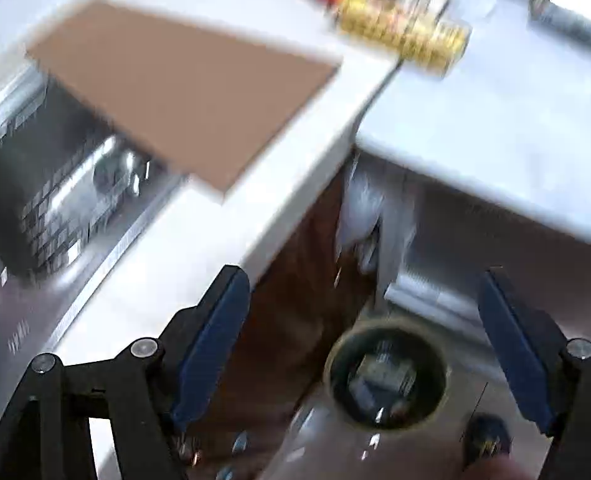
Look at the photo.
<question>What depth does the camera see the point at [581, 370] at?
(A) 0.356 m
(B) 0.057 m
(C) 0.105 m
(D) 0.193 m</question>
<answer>(B)</answer>
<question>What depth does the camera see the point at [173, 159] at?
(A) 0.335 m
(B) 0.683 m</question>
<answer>(A)</answer>
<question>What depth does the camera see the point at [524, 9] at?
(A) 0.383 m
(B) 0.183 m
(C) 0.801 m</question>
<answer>(A)</answer>
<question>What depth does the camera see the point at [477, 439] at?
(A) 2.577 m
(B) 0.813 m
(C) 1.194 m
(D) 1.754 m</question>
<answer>(B)</answer>
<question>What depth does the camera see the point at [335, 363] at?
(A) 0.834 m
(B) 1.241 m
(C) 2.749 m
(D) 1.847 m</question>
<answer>(A)</answer>
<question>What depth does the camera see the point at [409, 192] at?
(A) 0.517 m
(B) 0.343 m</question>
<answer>(B)</answer>
